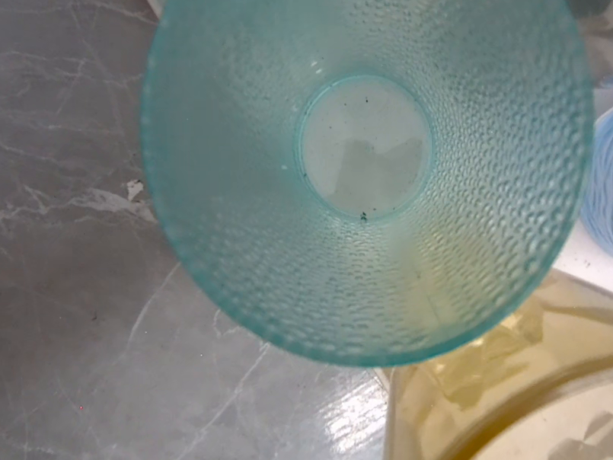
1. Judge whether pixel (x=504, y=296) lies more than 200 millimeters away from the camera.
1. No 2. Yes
1. No
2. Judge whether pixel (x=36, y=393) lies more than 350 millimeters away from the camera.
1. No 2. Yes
1. No
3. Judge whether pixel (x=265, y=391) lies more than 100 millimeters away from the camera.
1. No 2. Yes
2. Yes
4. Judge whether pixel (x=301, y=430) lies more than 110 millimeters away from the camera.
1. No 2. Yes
2. Yes
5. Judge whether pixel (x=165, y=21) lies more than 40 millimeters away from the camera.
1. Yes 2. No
1. Yes
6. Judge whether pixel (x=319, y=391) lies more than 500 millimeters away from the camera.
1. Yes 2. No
2. No
